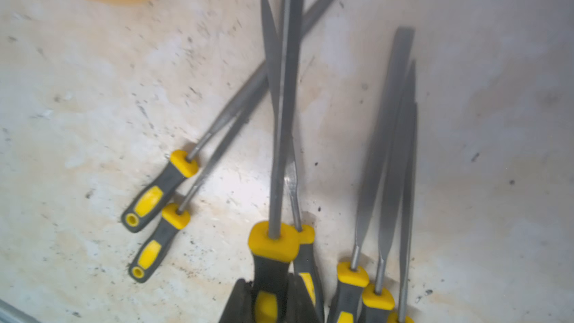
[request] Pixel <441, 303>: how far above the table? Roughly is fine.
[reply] Approx. 0 cm.
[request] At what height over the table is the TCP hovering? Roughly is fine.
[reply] Approx. 4 cm.
